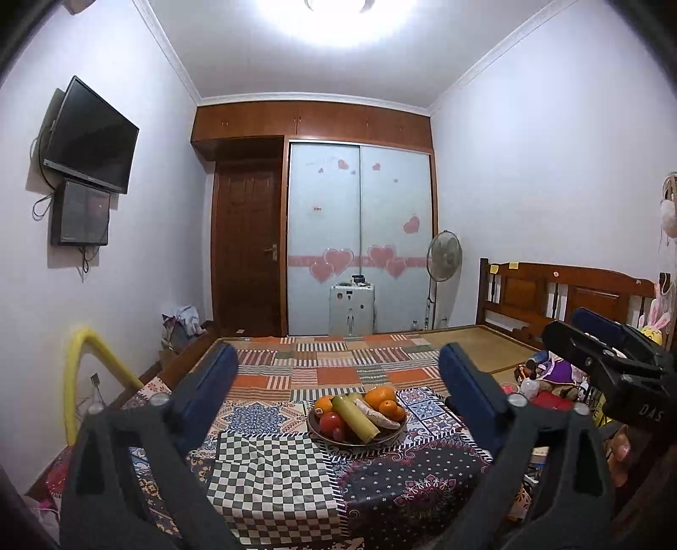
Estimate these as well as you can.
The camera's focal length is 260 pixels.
* **the spot at (148, 277) distance to camera:** 1.6 meters.
* **the spot at (234, 285) depth from viewpoint:** 2.9 meters.
* **distance camera to the spot at (356, 212):** 2.4 meters.
* **which farther the spot at (471, 122) or the spot at (326, 222):** The spot at (326, 222).
* **the spot at (380, 287) range from camera:** 2.5 meters.
* **measured depth of the spot at (176, 133):** 1.8 meters.
